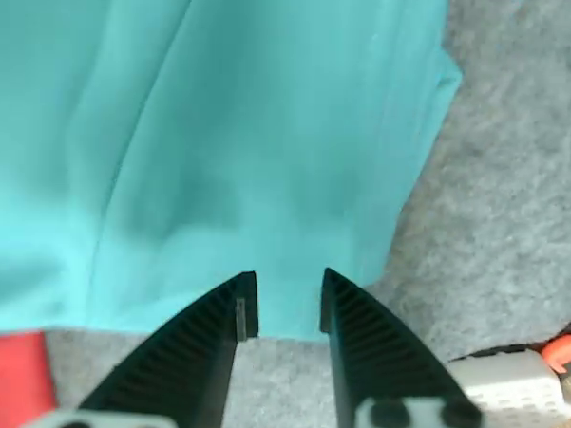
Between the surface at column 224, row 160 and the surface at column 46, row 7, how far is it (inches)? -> 2.3
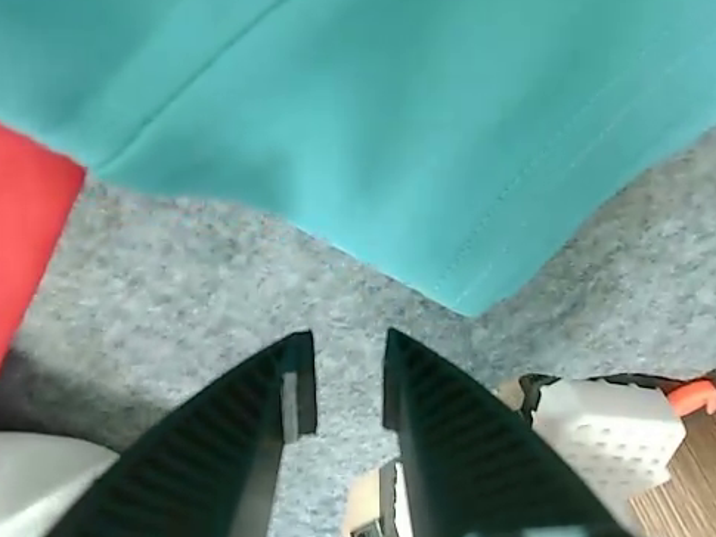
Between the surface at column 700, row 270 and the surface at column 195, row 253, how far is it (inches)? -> 5.6
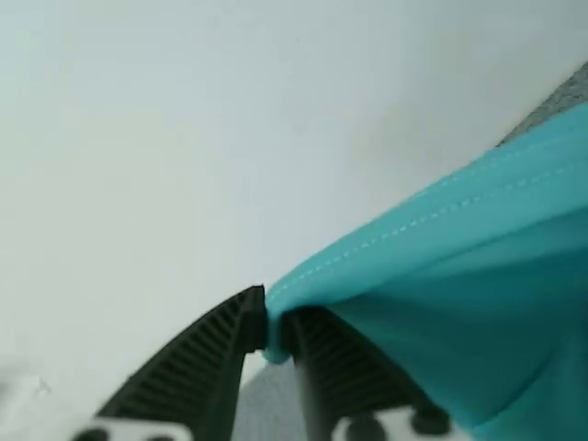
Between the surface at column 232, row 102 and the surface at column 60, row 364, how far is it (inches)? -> 14.9
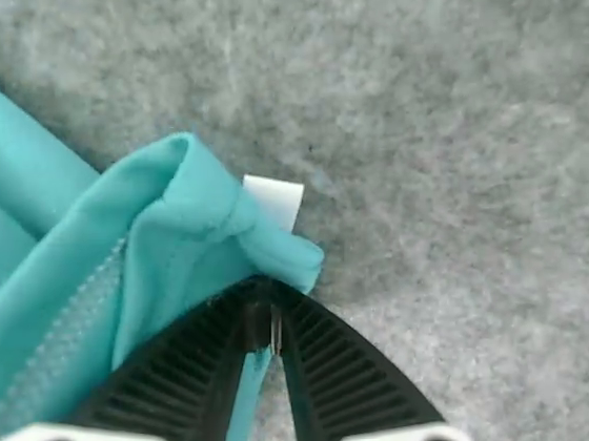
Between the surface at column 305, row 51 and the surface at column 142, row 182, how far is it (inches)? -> 1.7
